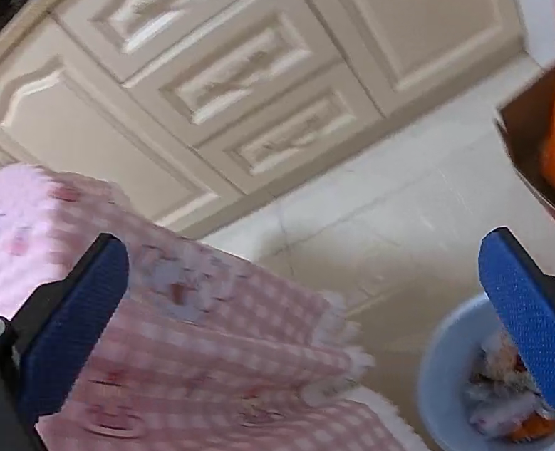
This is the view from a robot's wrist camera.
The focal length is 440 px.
Relative to the camera, pixel (489, 122) sits at a depth of 36.8 inches.
The actual distance between pixel (215, 5) and pixel (412, 216) is close to 24.3 inches.
Looking through the camera, pixel (494, 88) is about 37.8 inches away.
The distance separating pixel (150, 278) and pixel (179, 130) is roughly 25.7 inches.
